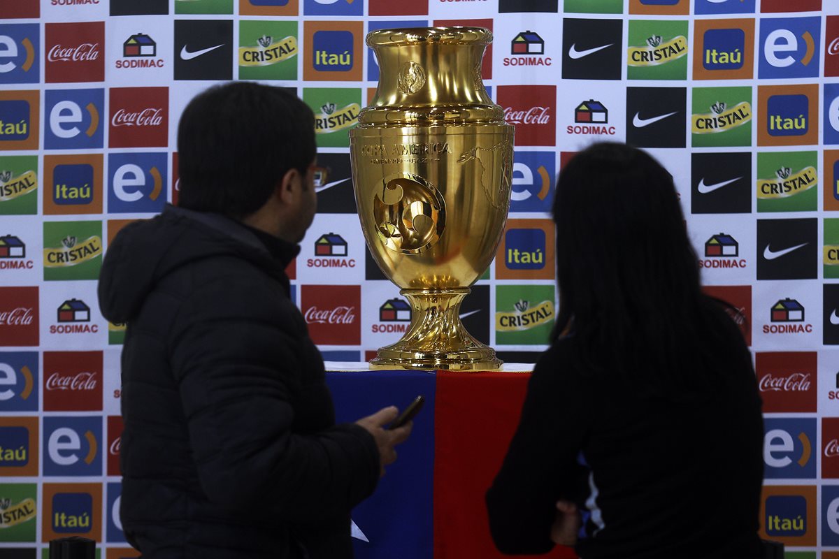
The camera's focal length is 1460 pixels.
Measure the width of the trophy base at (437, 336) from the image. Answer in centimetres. I'd say 21 cm.
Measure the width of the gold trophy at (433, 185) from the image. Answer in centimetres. I'd say 29 cm.
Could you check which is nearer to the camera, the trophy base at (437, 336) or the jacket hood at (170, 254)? I'd say the jacket hood.
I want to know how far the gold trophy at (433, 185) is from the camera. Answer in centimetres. I'd estimate 266 cm.
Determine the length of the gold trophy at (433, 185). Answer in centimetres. Probably 63 cm.
